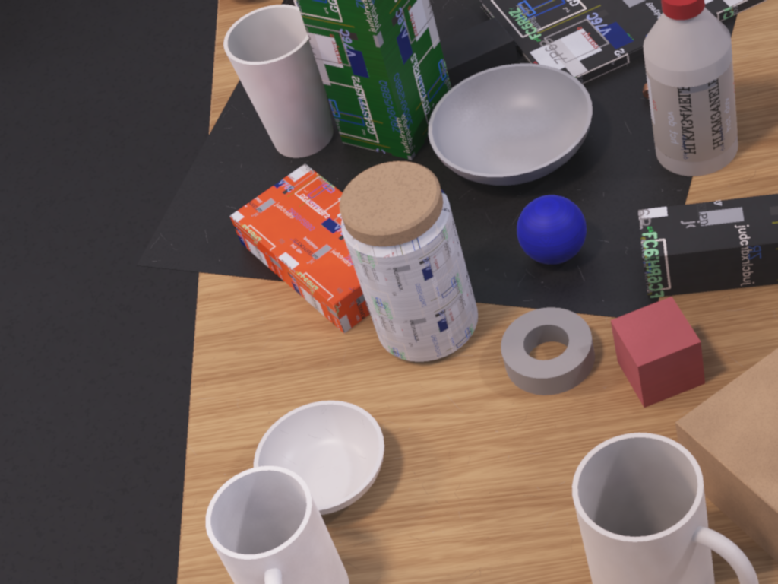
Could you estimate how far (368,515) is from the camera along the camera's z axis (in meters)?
1.016

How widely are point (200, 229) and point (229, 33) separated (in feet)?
0.525

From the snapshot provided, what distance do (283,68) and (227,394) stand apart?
0.865 feet

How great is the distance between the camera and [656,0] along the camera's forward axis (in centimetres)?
129.0

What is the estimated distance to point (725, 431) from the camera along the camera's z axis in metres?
0.927

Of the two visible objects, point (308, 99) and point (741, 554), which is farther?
point (308, 99)

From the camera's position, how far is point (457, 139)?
1227 millimetres

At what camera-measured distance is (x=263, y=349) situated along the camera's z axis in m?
1.136

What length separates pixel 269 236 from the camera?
3.827ft

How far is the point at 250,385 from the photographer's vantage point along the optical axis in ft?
3.659

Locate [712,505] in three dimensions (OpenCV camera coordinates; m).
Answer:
(0.205, 0.135, 0.964)

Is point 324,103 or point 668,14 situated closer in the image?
point 668,14

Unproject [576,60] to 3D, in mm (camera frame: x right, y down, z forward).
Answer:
(156, -192, 1261)

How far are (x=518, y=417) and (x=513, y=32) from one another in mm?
404

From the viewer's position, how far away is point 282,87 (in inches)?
47.39

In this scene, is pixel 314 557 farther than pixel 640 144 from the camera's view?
No

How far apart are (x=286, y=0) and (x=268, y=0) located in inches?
0.72
